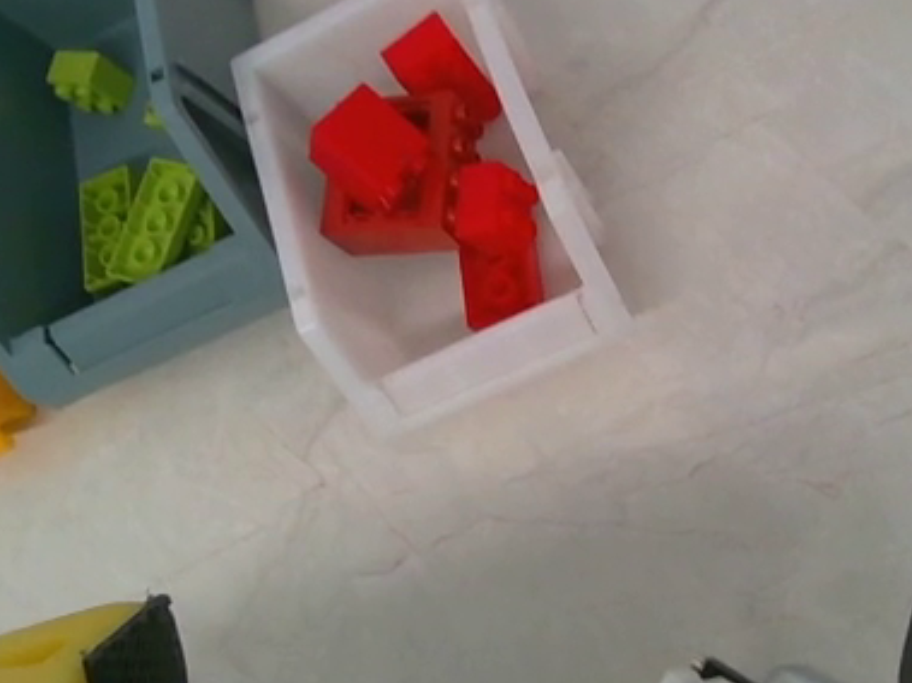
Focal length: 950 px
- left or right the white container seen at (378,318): left
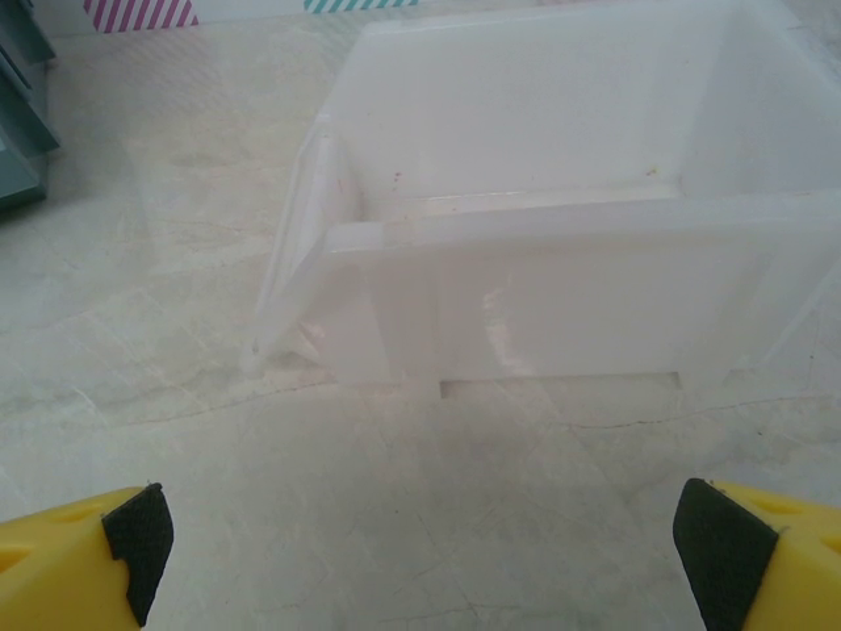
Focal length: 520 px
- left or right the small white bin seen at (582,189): right
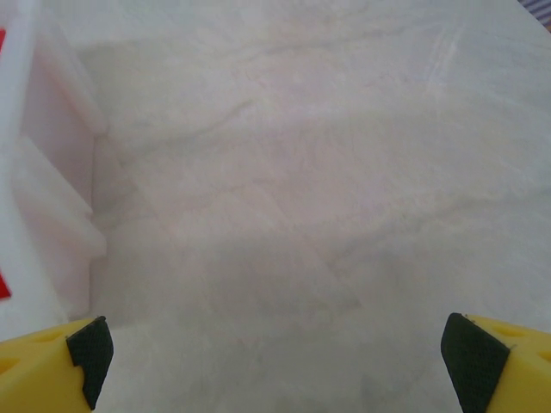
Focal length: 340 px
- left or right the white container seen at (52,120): left
